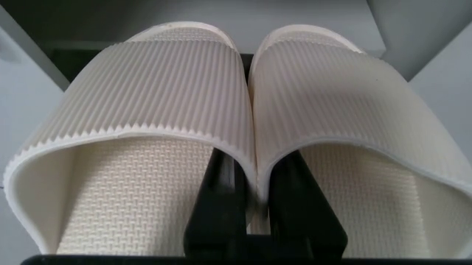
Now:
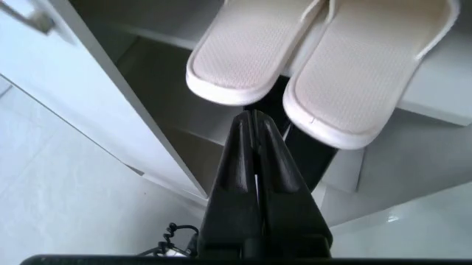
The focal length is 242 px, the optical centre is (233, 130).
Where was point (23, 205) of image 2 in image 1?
out of view
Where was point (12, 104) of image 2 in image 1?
out of view
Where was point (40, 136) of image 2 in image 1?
out of view
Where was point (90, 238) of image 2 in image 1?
out of view
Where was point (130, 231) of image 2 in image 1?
out of view
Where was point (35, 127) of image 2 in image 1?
out of view
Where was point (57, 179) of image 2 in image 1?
out of view
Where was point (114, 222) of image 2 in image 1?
out of view
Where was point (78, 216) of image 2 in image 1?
out of view
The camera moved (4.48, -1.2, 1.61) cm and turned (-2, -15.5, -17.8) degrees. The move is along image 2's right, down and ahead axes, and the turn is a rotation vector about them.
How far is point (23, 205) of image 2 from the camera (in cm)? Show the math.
Same point in image 1: out of view, so can't triangulate
Depth ≈ 81.4 cm
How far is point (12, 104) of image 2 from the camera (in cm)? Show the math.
Same point in image 1: out of view, so can't triangulate
Depth ≈ 103.1 cm
